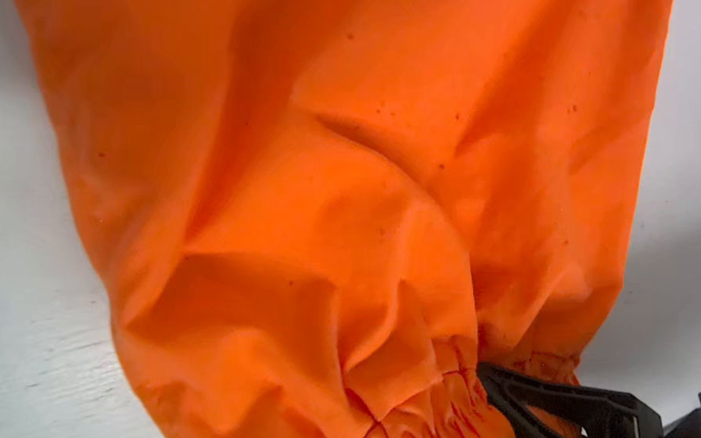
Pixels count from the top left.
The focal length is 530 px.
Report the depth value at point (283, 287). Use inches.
roughly 7.1 in

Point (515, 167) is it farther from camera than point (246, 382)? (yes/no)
yes

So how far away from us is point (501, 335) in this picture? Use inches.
roughly 9.0 in

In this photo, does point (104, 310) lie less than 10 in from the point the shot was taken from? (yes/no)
yes

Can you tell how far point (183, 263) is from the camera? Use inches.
roughly 6.9 in

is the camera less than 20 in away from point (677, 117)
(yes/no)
yes

